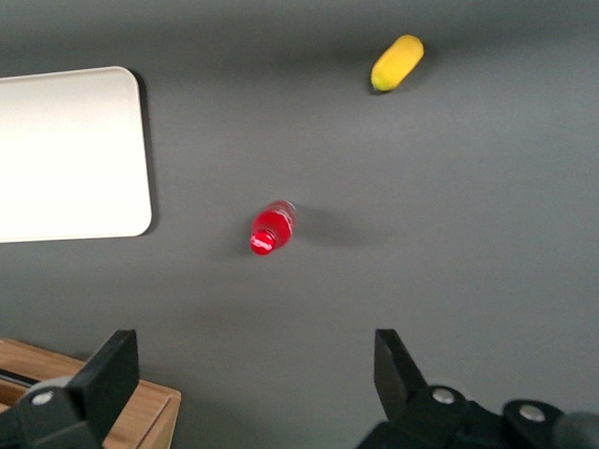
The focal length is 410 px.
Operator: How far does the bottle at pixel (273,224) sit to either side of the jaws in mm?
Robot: 4 mm to the right
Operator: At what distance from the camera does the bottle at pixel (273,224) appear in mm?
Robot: ~490 mm
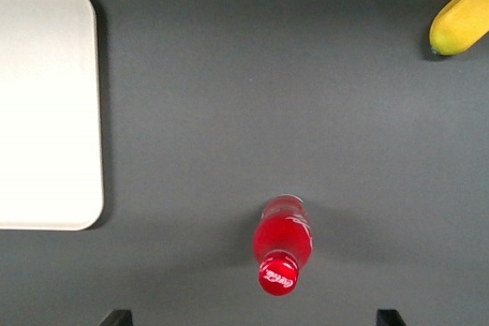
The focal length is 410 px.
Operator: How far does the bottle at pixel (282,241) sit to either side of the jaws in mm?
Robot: 13 mm to the right
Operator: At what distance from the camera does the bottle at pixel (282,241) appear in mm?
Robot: ~319 mm
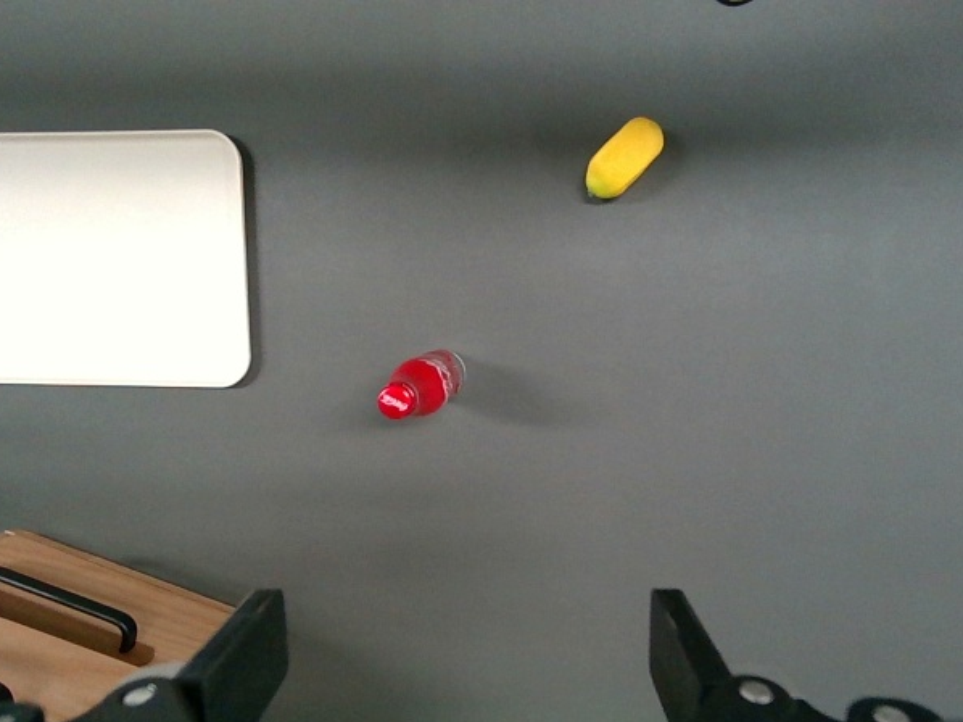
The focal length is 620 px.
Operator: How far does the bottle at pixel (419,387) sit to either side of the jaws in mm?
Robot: 58 mm to the left
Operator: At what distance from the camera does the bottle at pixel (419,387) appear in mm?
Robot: ~505 mm
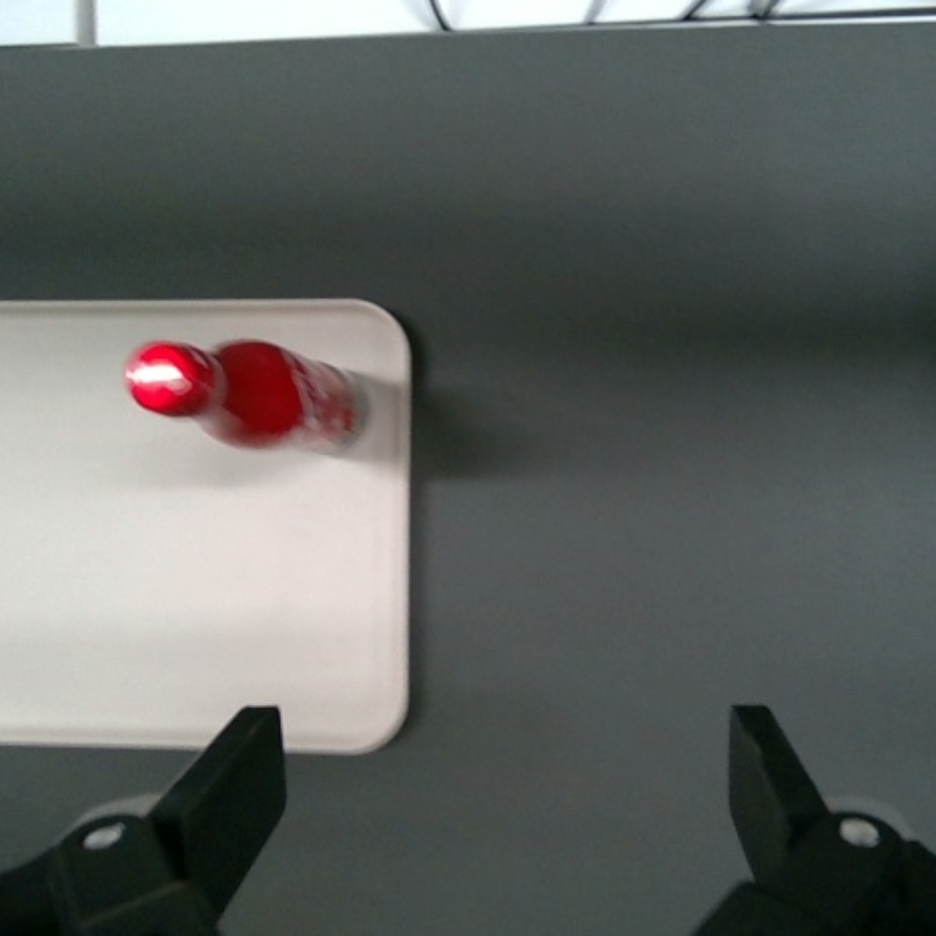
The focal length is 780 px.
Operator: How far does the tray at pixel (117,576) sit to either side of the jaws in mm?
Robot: 255 mm to the left
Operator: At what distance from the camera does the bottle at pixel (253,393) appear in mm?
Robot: ~329 mm
